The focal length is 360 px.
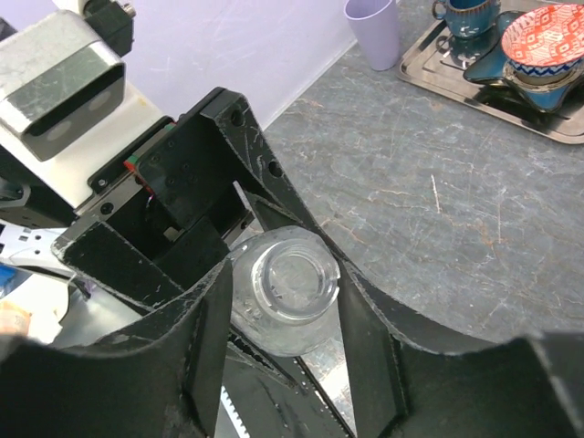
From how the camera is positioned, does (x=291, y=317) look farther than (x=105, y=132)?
No

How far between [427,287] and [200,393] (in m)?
0.444

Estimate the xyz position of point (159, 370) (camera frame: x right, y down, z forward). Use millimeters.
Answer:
(-23, 27, 63)

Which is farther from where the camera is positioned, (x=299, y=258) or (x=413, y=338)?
(x=299, y=258)

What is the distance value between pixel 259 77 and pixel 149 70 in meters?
0.228

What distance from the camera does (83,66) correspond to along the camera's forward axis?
4.47 inches

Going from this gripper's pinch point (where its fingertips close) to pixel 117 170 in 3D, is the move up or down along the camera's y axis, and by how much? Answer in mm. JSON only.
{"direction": "up", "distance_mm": 43}

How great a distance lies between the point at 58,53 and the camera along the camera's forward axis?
0.111 metres

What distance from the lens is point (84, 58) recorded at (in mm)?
114

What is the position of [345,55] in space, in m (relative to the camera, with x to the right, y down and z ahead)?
(0.117, -0.350, 0.756)

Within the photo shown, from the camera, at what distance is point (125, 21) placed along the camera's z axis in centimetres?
12.6

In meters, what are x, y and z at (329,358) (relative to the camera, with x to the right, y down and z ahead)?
(0.055, 0.192, 0.494)

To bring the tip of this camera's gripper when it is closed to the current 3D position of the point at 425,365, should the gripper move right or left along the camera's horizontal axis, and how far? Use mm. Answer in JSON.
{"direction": "right", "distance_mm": 22}

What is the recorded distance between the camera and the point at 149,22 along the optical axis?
0.587 m

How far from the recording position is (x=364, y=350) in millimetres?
96

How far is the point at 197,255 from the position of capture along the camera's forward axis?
20.1 centimetres

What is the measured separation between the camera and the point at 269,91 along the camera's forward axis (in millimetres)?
793

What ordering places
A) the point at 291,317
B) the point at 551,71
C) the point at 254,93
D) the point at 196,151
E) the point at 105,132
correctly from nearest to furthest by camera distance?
the point at 291,317 → the point at 105,132 → the point at 196,151 → the point at 551,71 → the point at 254,93

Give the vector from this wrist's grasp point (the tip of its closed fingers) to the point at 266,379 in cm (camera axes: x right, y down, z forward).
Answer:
(-3.2, 21.1, 36.7)

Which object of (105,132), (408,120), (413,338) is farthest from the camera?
(408,120)

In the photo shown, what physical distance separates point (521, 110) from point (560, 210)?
168 mm

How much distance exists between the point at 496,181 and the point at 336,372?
1.149 ft

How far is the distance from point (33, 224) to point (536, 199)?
1.833ft

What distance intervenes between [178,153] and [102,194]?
0.038 meters

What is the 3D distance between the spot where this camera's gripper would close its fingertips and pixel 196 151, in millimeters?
74

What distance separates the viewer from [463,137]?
21.84 inches

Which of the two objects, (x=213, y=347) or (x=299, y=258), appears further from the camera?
(x=299, y=258)
